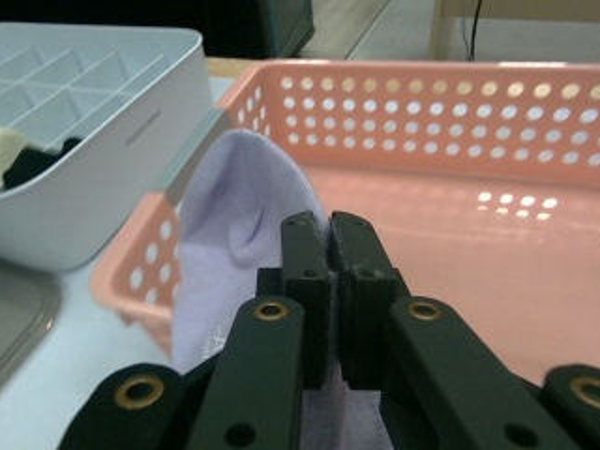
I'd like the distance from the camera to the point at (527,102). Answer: 26.3 centimeters.
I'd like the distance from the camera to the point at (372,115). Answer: 30.2 centimeters.
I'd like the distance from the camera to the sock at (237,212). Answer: 14.9 centimeters.
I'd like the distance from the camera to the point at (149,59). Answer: 40.8 centimeters.
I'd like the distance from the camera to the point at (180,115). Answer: 34.5 centimeters.
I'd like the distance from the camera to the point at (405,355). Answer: 6.5 centimeters.
